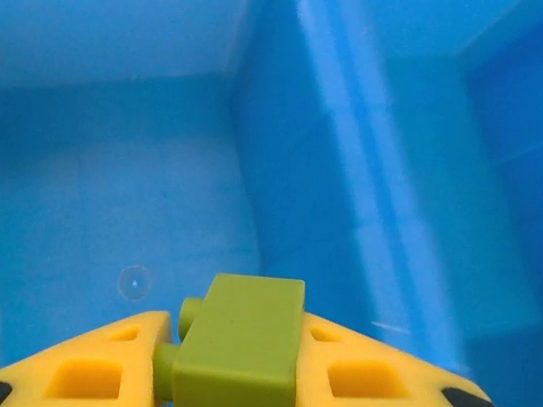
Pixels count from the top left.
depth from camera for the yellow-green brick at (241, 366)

Approximately 7.0 cm

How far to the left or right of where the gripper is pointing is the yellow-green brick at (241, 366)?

Right: 0.3 cm

